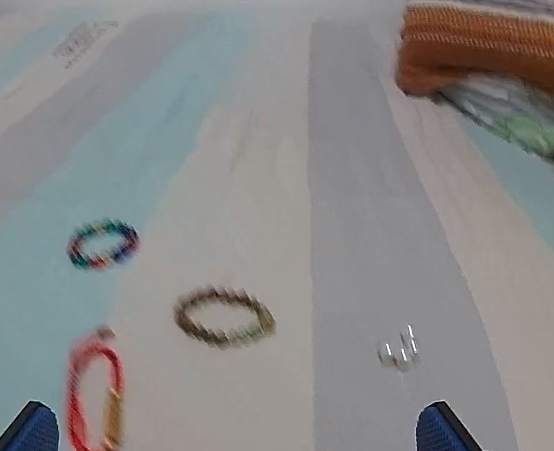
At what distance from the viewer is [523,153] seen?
0.716 meters

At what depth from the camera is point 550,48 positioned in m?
0.626

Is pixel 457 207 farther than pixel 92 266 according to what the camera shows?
Yes

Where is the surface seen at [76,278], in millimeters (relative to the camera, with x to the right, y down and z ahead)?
(-160, 39, 329)

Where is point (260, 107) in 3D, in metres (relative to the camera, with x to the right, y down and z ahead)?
(-0.023, -0.184, 0.679)

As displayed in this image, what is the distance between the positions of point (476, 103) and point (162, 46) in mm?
654

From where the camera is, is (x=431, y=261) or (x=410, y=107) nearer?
(x=431, y=261)

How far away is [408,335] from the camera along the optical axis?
321mm

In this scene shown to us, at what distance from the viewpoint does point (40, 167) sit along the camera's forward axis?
0.476m

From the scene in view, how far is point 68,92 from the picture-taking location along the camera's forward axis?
0.692m

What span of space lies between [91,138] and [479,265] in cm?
49.0

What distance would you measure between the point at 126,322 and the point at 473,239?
14.06 inches

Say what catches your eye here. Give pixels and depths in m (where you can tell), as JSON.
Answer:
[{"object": "tiny rings", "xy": [401, 353]}, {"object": "bed", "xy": [375, 176], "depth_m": 0.535}]

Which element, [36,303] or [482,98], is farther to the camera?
[482,98]

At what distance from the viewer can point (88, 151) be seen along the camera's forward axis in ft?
1.691

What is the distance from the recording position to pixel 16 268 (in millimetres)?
330

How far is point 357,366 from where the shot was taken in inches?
11.53

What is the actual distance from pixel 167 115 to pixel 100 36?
0.500 m
